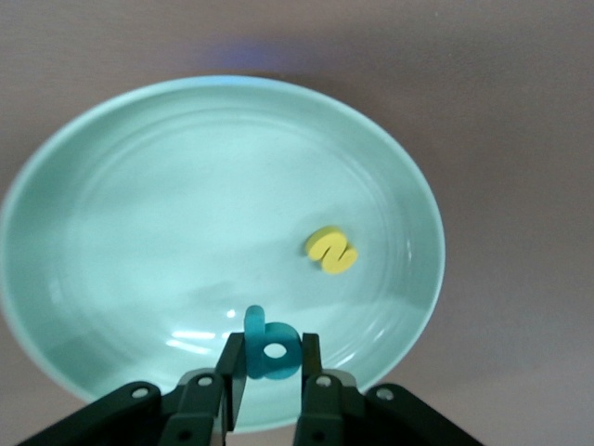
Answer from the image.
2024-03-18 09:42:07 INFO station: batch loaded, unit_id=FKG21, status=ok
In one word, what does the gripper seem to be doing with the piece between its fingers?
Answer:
Placing
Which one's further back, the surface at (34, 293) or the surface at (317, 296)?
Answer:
the surface at (317, 296)
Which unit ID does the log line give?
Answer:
The unit ID is FKG21.
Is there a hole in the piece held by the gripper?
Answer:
Yes, the held piece has a round hole in it.
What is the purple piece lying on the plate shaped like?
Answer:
It's yellow, not purple, and curvy like an S or a 2.
